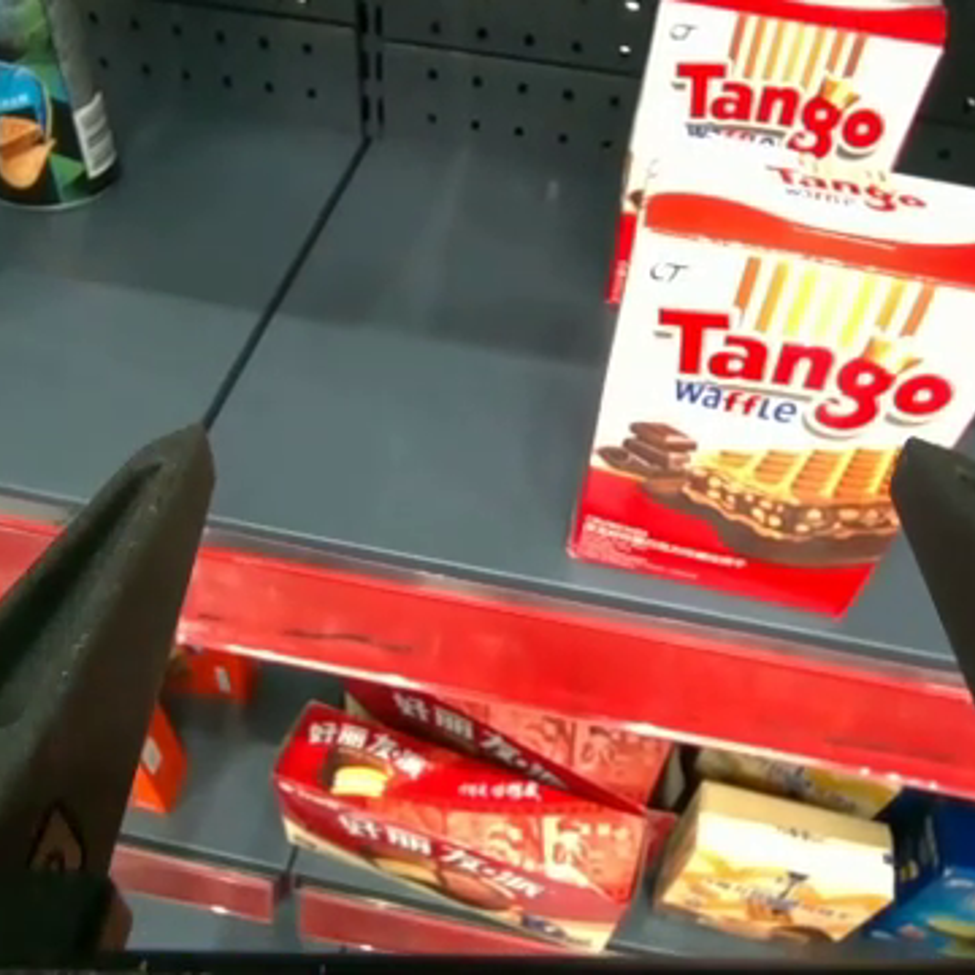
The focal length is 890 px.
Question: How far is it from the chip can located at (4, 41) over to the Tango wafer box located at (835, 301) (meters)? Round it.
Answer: Around 0.37 meters, point to point.

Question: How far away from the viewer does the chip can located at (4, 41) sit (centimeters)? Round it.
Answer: Roughly 38 centimeters from the viewpoint.

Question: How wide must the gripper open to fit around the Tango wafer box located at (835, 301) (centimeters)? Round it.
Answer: The Tango wafer box located at (835, 301): about 10 centimeters.

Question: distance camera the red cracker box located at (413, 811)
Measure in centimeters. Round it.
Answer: The depth is 59 centimeters.

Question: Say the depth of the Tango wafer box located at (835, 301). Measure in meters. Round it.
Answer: The Tango wafer box located at (835, 301) sits about 0.22 meters away.

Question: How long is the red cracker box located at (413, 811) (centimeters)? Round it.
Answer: Probably 25 centimeters.

